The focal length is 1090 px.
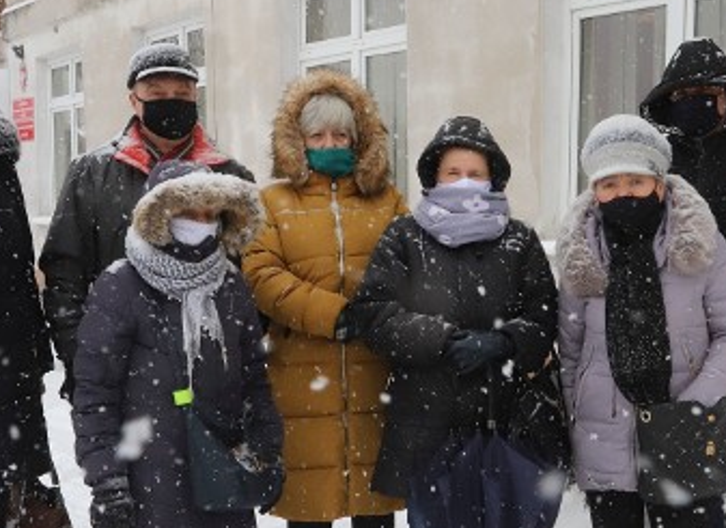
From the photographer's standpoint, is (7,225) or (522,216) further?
(522,216)

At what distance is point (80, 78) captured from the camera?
1240 cm

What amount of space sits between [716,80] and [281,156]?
1315 mm

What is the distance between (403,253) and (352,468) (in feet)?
2.36

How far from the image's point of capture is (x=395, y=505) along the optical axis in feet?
11.3

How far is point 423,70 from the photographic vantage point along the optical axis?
7156 millimetres

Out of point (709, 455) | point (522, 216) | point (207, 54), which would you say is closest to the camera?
point (709, 455)

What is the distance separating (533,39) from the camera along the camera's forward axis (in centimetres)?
637

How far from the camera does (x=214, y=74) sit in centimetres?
946

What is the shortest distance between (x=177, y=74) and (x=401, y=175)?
4424 mm

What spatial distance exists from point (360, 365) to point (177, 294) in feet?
2.31

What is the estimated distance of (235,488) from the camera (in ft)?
9.61

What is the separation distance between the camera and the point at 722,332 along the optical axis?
9.85 ft

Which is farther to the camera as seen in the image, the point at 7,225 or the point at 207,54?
the point at 207,54

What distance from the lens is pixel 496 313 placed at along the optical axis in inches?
125

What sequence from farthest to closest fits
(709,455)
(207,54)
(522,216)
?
1. (207,54)
2. (522,216)
3. (709,455)

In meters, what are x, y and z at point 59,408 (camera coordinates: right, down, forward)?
(-2.15, 1.02, 7.60)

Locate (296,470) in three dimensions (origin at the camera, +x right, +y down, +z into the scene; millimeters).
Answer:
(-211, 656, 3407)

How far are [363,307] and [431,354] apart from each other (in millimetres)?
274

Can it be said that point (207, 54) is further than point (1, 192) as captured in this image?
Yes

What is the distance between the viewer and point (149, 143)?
11.4ft

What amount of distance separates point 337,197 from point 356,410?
0.68 metres

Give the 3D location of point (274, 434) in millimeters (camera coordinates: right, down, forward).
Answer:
(-256, 494, 3124)
